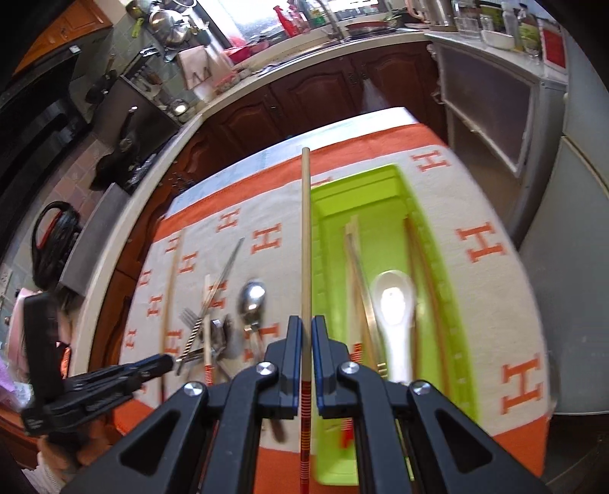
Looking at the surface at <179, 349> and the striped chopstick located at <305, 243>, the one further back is the surface at <179, 349>.
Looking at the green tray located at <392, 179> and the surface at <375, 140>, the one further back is the surface at <375, 140>.
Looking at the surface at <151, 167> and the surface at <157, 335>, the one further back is the surface at <151, 167>.
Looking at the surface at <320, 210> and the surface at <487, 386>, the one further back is the surface at <320, 210>.
